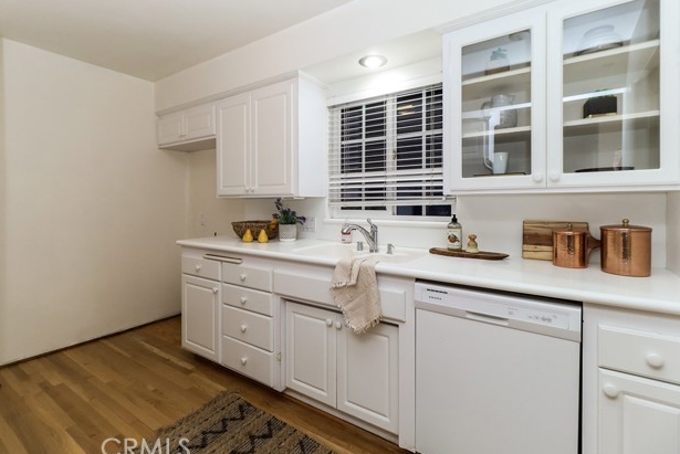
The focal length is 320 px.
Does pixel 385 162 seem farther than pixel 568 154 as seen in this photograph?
Yes

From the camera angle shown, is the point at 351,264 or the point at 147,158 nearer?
the point at 351,264

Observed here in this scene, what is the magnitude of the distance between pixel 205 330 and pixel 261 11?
2.25 meters

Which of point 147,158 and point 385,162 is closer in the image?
point 385,162

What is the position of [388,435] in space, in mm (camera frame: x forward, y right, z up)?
(1652, 252, -1086)

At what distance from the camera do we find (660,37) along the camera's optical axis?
1.22 m

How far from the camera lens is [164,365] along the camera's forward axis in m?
2.48

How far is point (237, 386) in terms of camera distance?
219cm

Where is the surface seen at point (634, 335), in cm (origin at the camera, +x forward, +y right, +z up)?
(104, 96, -36)

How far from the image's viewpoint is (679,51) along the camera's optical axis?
1185 mm

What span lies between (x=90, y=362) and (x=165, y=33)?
2598 millimetres

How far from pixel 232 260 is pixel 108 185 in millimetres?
1778

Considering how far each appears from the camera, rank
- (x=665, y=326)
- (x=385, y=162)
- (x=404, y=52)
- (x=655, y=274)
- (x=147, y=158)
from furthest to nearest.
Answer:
1. (x=147, y=158)
2. (x=385, y=162)
3. (x=404, y=52)
4. (x=655, y=274)
5. (x=665, y=326)

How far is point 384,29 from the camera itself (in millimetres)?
1826

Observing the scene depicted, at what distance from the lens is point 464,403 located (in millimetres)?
1357

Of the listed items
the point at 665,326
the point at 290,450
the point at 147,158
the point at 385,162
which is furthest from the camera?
the point at 147,158

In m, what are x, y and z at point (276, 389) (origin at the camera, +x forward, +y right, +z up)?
(2.01, -0.40, -1.02)

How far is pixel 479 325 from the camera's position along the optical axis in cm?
130

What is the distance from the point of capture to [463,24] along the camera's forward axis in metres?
1.62

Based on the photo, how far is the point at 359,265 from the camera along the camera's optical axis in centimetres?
160

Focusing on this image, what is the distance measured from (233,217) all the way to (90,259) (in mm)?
1301

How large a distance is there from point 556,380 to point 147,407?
7.23ft

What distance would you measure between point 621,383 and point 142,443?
7.07 ft
